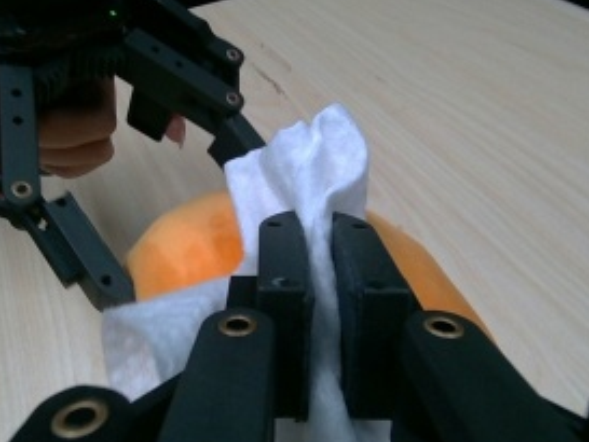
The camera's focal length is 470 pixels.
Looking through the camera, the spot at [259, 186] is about 14.2 cm away.
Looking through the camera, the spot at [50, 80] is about 16.1 cm away.
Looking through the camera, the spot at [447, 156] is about 32.8 cm away.
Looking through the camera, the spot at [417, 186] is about 30.8 cm away.
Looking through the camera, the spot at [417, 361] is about 6.5 cm away.
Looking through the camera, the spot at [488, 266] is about 26.4 cm away.
